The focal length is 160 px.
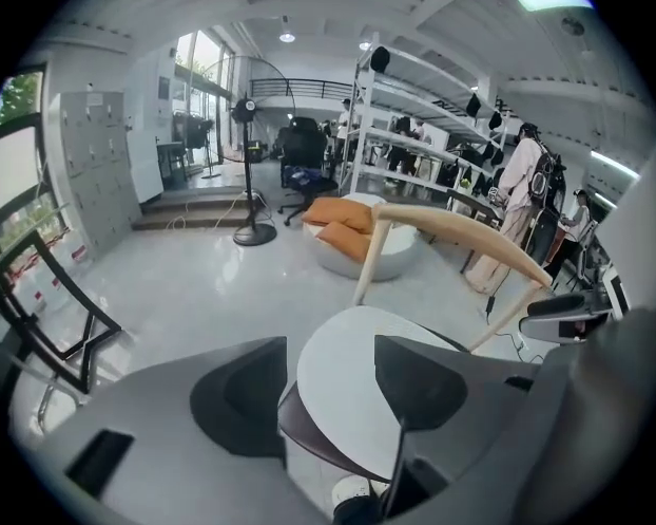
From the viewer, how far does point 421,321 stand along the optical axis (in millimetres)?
896

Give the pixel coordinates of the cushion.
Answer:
[348, 414]

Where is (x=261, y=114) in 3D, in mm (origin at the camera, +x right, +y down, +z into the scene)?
(-2653, -5752, 4588)

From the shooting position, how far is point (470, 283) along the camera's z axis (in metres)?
1.22

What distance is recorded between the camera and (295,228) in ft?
5.54

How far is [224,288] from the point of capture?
96.1cm

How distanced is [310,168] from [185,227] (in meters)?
1.68

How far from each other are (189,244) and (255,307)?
1.11 meters

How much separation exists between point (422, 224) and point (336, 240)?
2.496 ft

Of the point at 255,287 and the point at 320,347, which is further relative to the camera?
the point at 255,287

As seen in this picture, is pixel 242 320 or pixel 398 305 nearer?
pixel 242 320

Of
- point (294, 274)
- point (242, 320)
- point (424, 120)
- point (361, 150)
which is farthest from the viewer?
point (424, 120)

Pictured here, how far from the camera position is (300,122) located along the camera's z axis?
152.3 centimetres

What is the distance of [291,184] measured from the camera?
1496mm

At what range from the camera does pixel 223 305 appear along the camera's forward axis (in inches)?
34.02

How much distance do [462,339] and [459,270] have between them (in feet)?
2.87

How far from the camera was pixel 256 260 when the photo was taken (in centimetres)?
122.0

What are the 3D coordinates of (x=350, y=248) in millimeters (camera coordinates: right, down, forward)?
(137, -83, 957)
